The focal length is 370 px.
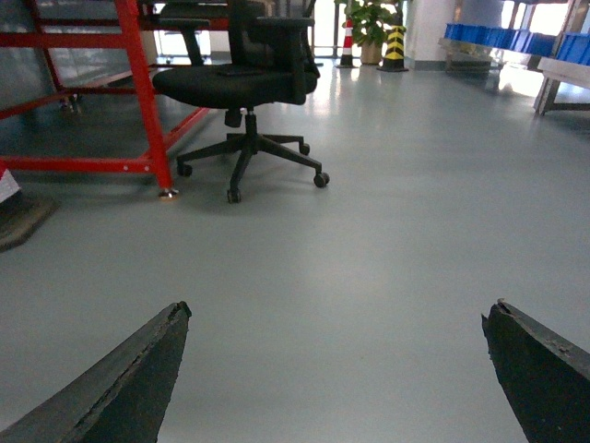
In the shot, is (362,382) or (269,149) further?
(269,149)

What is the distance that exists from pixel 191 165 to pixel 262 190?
1.471 feet

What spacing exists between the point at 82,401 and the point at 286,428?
2.260 feet

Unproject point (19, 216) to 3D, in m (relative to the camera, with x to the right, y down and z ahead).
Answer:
(-0.957, -0.044, 1.250)

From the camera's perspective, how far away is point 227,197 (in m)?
1.443

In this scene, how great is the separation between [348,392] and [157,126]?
3.551 ft

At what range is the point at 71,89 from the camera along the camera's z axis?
2584 mm

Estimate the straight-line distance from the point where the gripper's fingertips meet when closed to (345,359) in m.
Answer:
0.750

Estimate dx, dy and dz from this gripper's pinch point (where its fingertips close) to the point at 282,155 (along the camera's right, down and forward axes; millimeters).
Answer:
(-86, -335, 1461)

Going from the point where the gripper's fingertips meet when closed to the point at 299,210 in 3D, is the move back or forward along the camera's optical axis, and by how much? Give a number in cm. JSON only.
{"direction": "forward", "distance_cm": 125.6}

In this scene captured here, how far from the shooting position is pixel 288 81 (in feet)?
4.247

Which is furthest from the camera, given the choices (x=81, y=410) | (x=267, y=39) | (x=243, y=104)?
(x=267, y=39)

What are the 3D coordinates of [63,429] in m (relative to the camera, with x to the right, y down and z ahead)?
(-0.040, 0.034, 0.061)

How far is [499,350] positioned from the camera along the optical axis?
0.301ft

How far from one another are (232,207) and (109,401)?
1339mm

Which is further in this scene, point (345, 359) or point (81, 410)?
point (345, 359)

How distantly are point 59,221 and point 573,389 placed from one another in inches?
60.08

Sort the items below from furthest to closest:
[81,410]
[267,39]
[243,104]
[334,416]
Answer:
[267,39], [243,104], [334,416], [81,410]

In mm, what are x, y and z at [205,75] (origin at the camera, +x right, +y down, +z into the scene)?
(-353, -570, 1357)

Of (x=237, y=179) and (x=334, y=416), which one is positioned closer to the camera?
(x=334, y=416)

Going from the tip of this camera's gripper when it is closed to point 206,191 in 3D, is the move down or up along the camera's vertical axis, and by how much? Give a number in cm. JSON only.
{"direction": "up", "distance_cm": 17.6}

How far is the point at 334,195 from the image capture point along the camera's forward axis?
1.471 m

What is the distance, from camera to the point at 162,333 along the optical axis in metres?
0.087

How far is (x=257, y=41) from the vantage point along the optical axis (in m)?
1.528

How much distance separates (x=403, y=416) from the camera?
68.7 cm

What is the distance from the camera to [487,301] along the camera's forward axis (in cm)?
94.9
